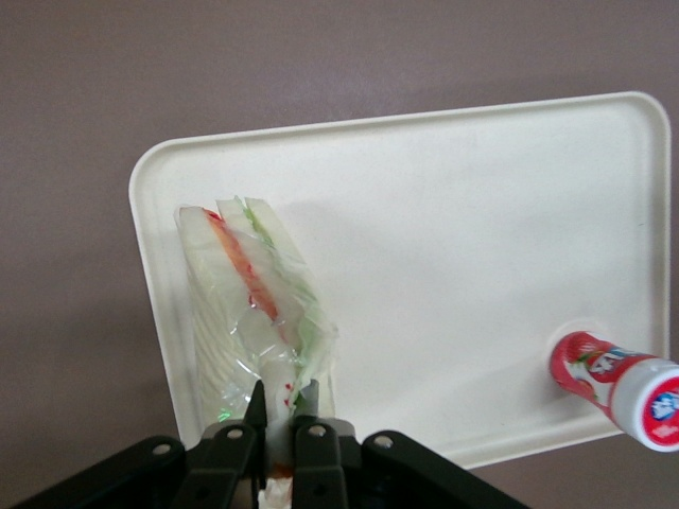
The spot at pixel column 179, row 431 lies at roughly 0.286 m from the camera.
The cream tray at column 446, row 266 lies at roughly 0.300 m from the camera.
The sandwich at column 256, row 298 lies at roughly 0.175 m from the camera.
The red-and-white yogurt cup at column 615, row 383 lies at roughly 0.265 m from the camera.
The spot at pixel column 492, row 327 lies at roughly 0.313 m from the camera.
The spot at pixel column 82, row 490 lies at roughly 0.091 m from the camera.
